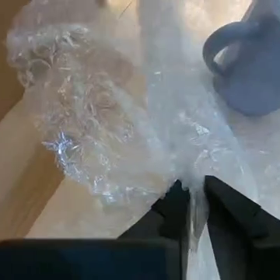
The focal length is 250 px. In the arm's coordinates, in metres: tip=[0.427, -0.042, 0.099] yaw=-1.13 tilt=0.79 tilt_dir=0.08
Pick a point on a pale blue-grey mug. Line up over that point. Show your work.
Pale blue-grey mug: at (254, 70)
Going straight down, the gripper lands at: (148, 210)
Error right in the picture ~ 0.061 m
Error up in the picture ~ 0.097 m
Picture right, in the arm's axes = (cos(yaw), sin(yaw)) = (cos(-1.13), sin(-1.13)) = (0.427, -0.904)
Picture up, in the arm's axes = (-sin(yaw), cos(yaw)) = (0.904, 0.427)
Move = error right * picture right + error up * picture up = 0.061 * (0.427, -0.904) + 0.097 * (0.904, 0.427) = (0.114, -0.014) m
Goal = tip + move = (0.427, -0.042) + (0.114, -0.014) = (0.541, -0.056) m
Length of the move = sqrt(0.114**2 + (-0.014)**2) = 0.115 m
Lined up to begin with (within 0.02 m)? 0.115 >= 0.02, so no
